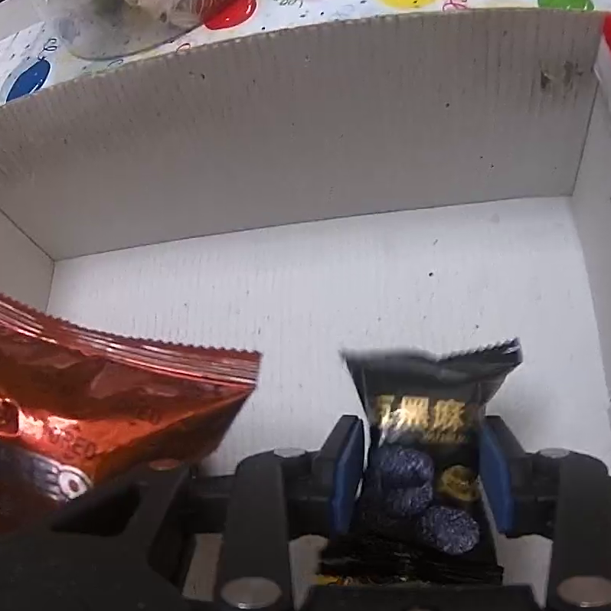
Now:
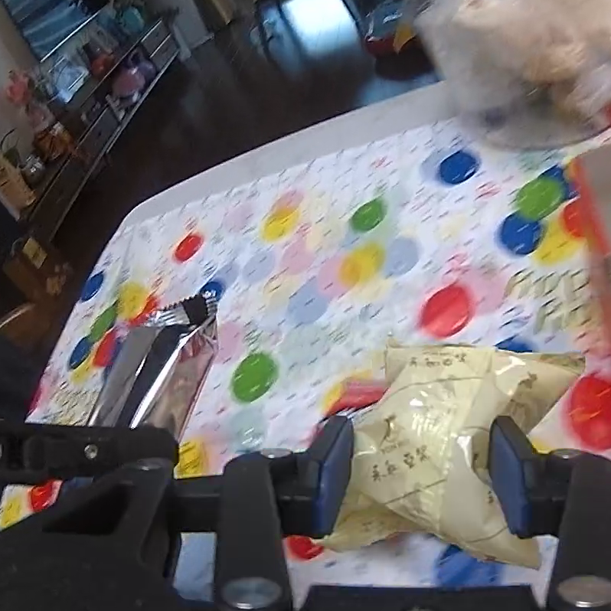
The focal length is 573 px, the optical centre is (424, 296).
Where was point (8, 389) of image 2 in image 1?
out of view
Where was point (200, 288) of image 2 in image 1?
out of view
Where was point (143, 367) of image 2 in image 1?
out of view
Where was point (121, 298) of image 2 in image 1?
out of view
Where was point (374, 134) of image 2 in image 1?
out of view
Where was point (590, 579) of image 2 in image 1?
on the gripper
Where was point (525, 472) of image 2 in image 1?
on the gripper
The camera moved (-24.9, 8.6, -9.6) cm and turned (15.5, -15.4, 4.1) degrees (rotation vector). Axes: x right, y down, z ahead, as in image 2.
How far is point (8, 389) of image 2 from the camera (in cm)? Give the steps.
In image 1: out of view, so can't triangulate
Depth by eye: about 64.0 cm
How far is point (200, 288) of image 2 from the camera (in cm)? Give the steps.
In image 1: out of view, so can't triangulate
Depth by eye: about 56.9 cm
